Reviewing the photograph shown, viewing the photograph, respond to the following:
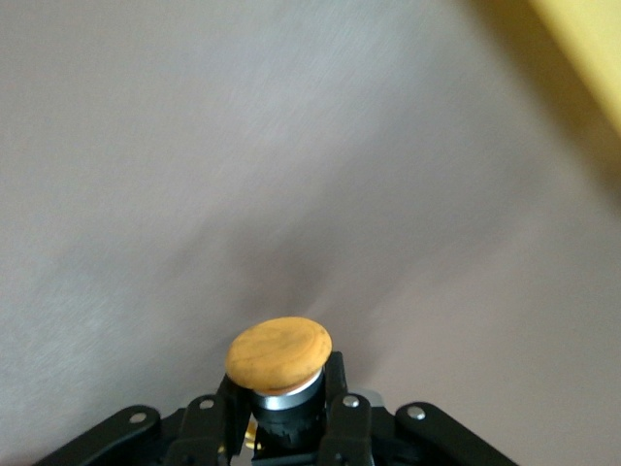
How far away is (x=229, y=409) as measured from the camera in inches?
4.77

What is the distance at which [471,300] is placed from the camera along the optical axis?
8.08 inches

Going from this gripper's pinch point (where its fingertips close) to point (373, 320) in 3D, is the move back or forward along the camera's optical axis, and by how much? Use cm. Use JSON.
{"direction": "forward", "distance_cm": 3.4}

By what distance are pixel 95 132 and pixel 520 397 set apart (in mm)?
266

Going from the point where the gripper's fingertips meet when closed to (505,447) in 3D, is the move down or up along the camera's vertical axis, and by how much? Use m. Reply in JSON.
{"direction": "down", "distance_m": 0.068}

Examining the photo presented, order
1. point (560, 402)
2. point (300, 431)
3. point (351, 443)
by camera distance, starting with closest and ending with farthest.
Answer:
1. point (351, 443)
2. point (300, 431)
3. point (560, 402)

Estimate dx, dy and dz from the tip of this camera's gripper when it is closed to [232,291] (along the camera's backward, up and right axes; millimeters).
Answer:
(-21, 32, -29)

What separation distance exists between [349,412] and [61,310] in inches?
5.65

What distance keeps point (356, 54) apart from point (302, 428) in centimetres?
16.2

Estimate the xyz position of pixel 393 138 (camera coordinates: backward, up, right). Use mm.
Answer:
(-186, 48, 40)

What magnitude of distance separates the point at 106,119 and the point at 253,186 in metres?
0.071

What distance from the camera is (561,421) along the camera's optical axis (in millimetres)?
226

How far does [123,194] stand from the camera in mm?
171

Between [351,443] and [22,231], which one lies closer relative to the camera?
[351,443]

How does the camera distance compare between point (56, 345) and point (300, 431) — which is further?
point (56, 345)

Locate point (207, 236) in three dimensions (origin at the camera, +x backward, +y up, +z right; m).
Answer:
(-0.179, -0.001, -0.050)

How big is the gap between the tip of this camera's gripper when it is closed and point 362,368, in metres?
0.054

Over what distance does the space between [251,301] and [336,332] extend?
47mm

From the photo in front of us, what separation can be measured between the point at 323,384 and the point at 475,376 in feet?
0.402

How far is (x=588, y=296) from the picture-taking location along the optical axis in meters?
0.217

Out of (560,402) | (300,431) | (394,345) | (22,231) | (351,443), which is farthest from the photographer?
(560,402)

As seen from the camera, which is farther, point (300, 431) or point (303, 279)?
point (303, 279)

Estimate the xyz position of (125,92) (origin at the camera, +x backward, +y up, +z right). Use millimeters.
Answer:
(-165, 63, -83)

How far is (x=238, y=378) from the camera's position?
12.9 cm

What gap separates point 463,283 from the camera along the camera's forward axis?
0.666ft

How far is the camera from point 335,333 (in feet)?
0.642

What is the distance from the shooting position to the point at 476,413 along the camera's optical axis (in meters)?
0.216
